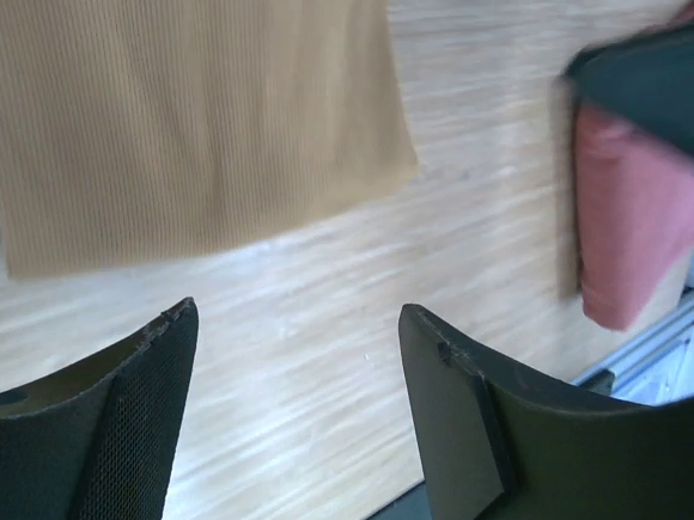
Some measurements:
**Tell me the along-axis distance from the gripper's tips to the ochre cloth at x=169, y=110.**
Something like 6.3 cm.

**I need to center on the ochre cloth at x=169, y=110. Shift left or right?**
Left, I think.

**The red cloth at x=634, y=179 within 60 cm of the fingers' ends? True or false?**
true

